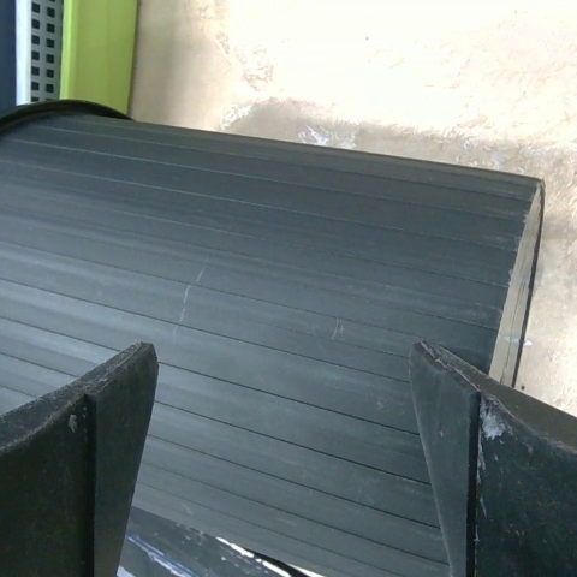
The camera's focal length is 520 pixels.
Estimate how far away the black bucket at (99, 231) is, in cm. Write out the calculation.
True size ~ 16.2 cm
Edge pixels: (165, 516), (229, 136)
Size in the image = sqrt((229 - 165)**2 + (516 - 136)**2) = 385 px
Depth = focal length * true size / size in the image = 520 * 16.2 / 385 = 21.9 cm
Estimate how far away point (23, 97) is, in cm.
36.6
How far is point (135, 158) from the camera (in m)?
0.23
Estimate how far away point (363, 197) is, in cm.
19.5
